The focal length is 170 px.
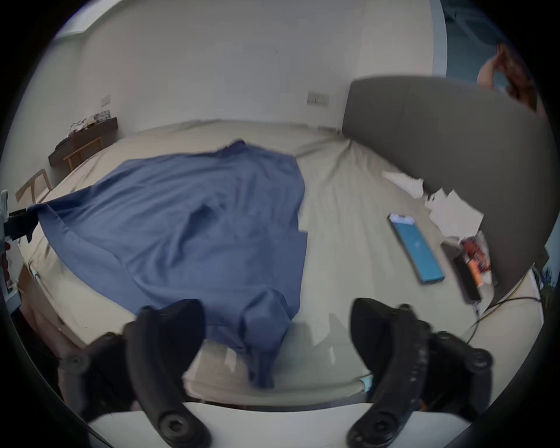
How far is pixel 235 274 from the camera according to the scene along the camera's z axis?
20.5 centimetres

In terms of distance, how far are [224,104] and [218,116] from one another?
10.9 centimetres

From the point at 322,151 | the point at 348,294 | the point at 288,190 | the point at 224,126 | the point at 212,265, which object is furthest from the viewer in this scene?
the point at 224,126

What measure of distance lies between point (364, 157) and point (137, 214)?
2.590ft

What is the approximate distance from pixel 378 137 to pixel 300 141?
1.549 ft

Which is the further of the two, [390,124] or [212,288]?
[390,124]

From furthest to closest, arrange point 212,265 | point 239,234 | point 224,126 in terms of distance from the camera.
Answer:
point 224,126 > point 239,234 > point 212,265

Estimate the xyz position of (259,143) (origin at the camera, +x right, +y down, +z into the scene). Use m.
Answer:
(-0.074, -0.292, 0.551)

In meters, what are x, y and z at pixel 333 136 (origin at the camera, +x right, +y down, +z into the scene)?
(0.320, -0.528, 0.869)

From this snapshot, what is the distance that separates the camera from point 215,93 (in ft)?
3.227

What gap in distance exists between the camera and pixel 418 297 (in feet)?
0.535

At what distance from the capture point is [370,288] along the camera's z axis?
175 millimetres

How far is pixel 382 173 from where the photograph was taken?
49.7cm

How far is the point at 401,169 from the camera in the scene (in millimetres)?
575

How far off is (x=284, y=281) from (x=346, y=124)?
1320 mm

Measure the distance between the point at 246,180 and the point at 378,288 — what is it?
0.298m

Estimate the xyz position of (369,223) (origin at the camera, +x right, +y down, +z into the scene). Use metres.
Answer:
(0.163, -0.001, 0.272)

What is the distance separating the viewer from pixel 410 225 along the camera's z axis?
278mm

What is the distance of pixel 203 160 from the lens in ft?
1.272

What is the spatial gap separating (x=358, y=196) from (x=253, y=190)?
0.226m

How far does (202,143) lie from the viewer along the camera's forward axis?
0.524 m

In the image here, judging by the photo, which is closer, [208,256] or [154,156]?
[208,256]

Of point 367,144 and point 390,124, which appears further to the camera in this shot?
point 367,144
